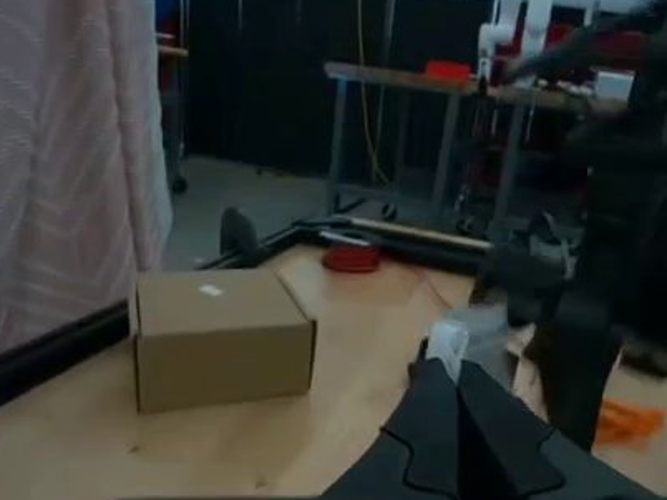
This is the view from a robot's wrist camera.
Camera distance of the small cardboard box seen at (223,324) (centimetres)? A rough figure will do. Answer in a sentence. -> Relative to the camera, the small cardboard box seen at (223,324) sits at a depth of 31 centimeters.
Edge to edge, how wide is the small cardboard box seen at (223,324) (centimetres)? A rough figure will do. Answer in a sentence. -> Side to side, the width of the small cardboard box seen at (223,324) is about 10 centimeters.
